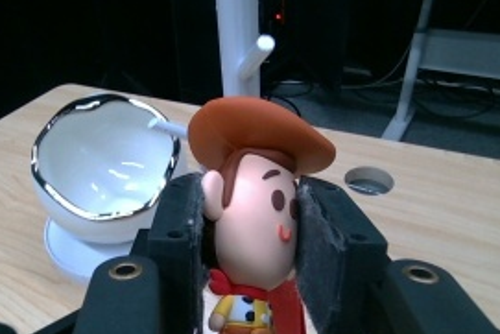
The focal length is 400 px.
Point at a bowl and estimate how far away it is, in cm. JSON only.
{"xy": [104, 172], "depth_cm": 39.7}
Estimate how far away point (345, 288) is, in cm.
7.6
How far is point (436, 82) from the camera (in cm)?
181.4
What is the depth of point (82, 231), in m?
0.326
